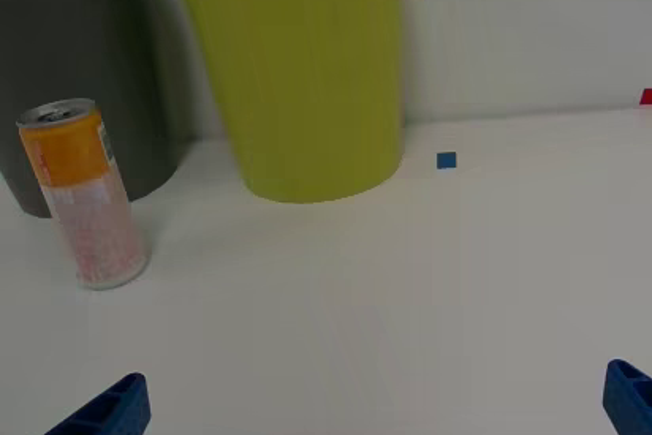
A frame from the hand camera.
* **the green bin at [301, 56] distance from viewpoint (inches):** 18.9
* **the can tip-to-tip length (inches):** 5.5
* **farther object (the table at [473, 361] | the gray bin at [81, 62]):** gray bin
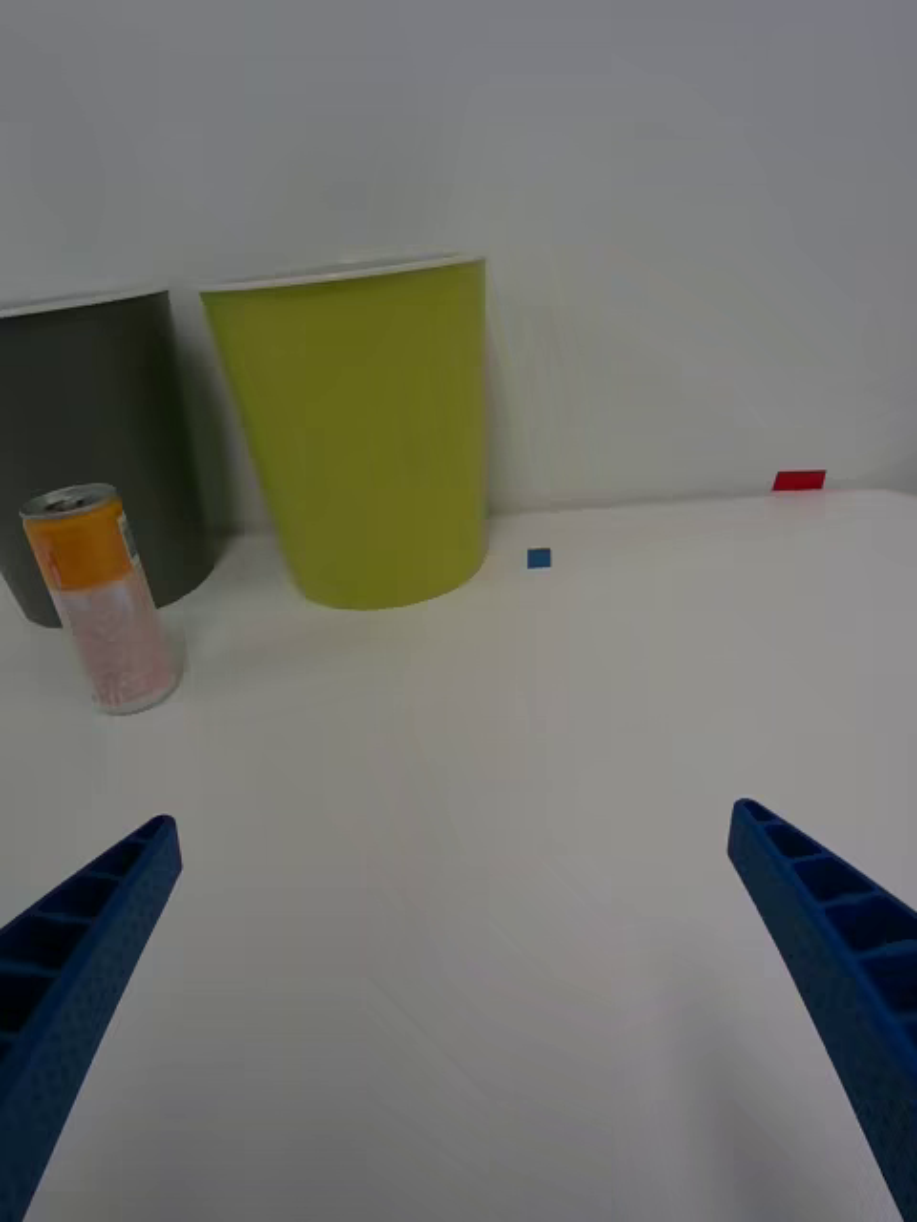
* **the gray bin at [94, 447] distance from viewpoint (inches):** 20.2
